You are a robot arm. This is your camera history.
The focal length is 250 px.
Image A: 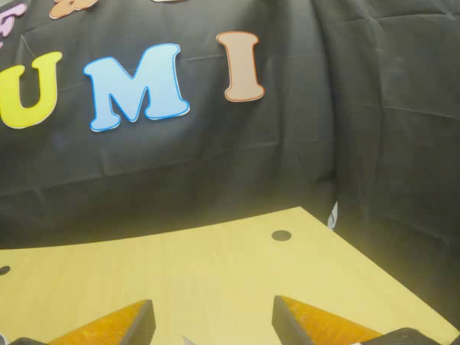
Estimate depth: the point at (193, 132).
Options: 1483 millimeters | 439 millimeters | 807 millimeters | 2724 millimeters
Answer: 807 millimeters
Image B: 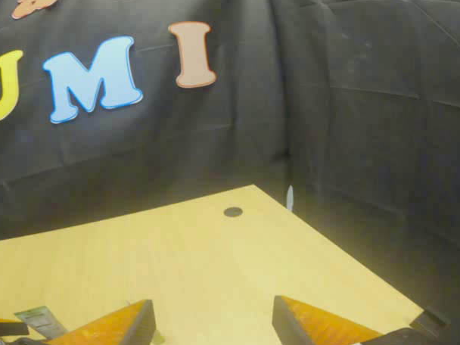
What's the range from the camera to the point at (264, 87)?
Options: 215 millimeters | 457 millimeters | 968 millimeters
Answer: 968 millimeters
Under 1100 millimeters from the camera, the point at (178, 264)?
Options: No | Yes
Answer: Yes
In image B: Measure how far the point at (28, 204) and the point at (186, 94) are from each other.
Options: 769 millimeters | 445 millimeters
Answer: 769 millimeters
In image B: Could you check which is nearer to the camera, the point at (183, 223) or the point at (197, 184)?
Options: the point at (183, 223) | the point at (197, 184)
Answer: the point at (183, 223)
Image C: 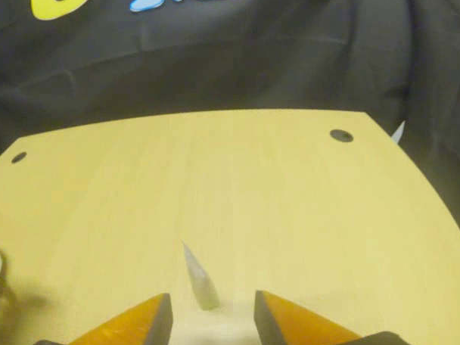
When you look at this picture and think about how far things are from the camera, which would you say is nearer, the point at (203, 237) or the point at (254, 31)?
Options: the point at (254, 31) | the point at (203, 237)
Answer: the point at (203, 237)
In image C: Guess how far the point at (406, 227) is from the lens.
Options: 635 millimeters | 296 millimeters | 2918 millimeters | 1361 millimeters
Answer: 296 millimeters
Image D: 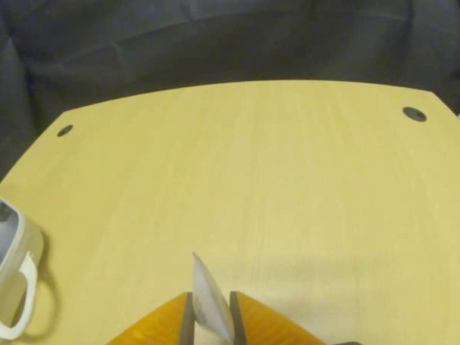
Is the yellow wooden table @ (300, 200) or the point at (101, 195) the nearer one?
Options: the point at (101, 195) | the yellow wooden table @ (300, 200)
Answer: the yellow wooden table @ (300, 200)
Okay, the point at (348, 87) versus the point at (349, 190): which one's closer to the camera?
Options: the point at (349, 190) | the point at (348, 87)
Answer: the point at (349, 190)
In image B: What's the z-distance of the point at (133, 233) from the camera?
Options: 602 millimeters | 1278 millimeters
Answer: 602 millimeters
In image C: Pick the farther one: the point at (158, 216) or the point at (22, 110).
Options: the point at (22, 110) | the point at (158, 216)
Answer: the point at (22, 110)
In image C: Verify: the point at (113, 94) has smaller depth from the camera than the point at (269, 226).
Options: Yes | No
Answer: No
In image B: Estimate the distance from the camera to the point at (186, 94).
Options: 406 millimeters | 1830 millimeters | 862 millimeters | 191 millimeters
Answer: 862 millimeters
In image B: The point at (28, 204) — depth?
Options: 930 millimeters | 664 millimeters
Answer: 664 millimeters
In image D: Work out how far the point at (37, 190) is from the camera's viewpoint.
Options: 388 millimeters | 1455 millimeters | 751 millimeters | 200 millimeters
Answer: 388 millimeters
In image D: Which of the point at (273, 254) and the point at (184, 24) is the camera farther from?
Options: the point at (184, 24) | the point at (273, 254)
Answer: the point at (184, 24)
